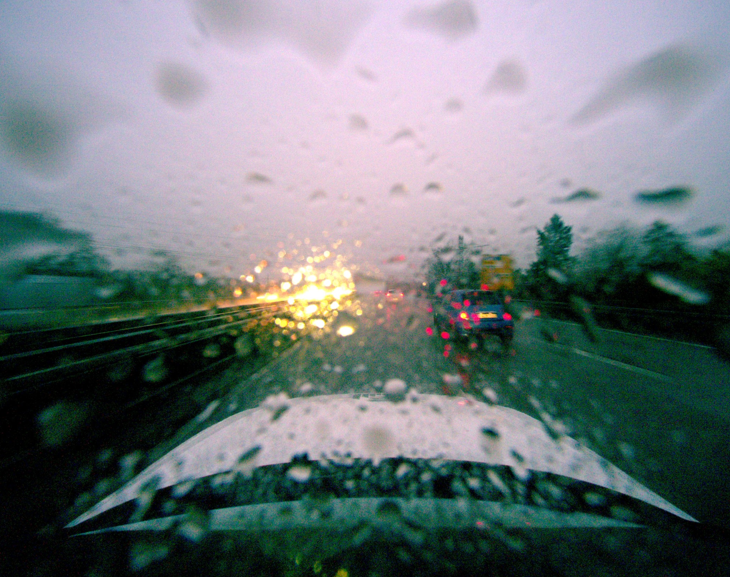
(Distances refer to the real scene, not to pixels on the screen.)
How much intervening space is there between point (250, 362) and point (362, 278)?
47825 millimetres

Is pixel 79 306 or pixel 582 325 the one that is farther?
pixel 582 325

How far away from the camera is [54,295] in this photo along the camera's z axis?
6623 millimetres

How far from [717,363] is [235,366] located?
9.43 meters

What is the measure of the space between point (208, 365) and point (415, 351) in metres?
4.52

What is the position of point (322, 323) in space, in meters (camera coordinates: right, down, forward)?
(-1.90, 1.54, 12.85)

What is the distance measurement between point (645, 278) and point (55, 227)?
5529 centimetres

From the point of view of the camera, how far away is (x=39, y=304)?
254 inches

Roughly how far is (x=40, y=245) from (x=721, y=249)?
206ft

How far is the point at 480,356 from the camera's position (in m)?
6.53

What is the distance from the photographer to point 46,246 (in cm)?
3236

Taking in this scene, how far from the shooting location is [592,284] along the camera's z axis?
15.8 m

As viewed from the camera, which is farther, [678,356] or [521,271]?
[521,271]

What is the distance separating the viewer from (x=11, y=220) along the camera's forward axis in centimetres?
3007

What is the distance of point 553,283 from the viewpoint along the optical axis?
80.2ft

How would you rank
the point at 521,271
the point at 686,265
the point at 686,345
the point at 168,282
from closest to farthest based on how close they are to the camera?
the point at 686,345 → the point at 686,265 → the point at 521,271 → the point at 168,282

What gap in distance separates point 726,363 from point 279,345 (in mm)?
9590

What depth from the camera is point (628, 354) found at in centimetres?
607

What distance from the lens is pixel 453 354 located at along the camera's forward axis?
22.0 feet

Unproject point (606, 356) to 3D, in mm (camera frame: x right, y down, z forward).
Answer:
(5151, 1424, 5913)

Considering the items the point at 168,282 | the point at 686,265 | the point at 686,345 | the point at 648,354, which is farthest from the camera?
the point at 168,282

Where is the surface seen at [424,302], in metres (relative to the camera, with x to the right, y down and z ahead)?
(11.47, 2.68, 53.83)

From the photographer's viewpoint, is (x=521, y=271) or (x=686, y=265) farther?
(x=521, y=271)
